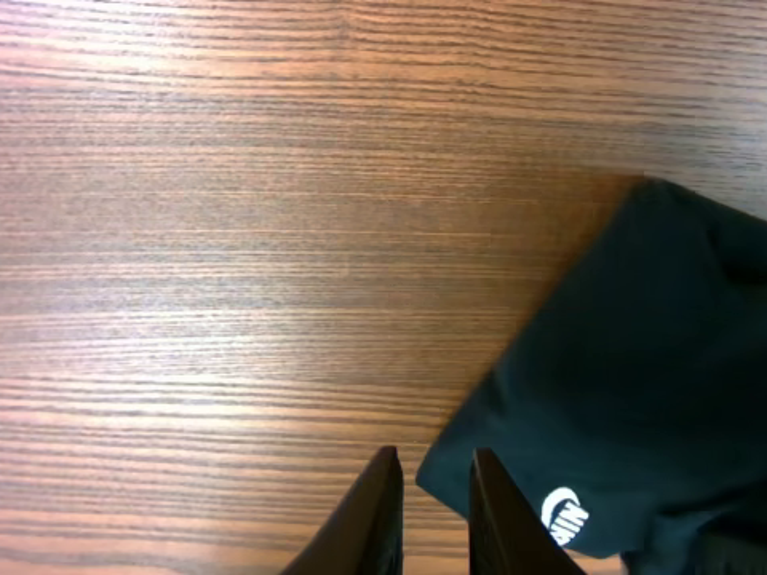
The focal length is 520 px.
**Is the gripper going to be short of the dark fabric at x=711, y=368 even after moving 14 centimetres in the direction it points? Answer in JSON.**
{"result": false}

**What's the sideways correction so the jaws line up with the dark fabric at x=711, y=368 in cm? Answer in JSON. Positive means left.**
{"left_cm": -10.3}

